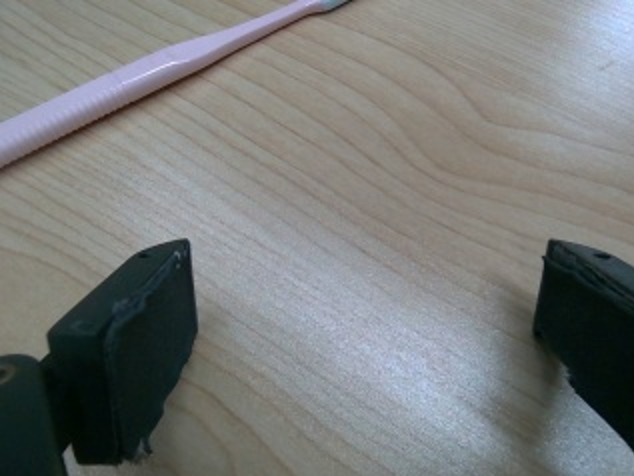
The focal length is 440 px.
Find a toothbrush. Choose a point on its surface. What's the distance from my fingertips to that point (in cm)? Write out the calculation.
Where the fingertips would meet: at (361, 264), depth ≈ 11.2 cm
Toothbrush: at (107, 95), depth ≈ 13.4 cm
Ahead = object depth - fingertip depth = 13.4 - 11.2 = 2.2 cm
Right of the fingertips ≈ -7.7 cm
Down from the fingertips ≈ -5.1 cm
Straight-line distance = √(ahead² + right² + down²) = √(2.2² + (-7.7)² + (-5.1)²) = 9.5 cm
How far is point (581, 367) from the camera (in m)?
0.077
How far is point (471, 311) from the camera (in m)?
0.105
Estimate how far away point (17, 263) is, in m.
0.112
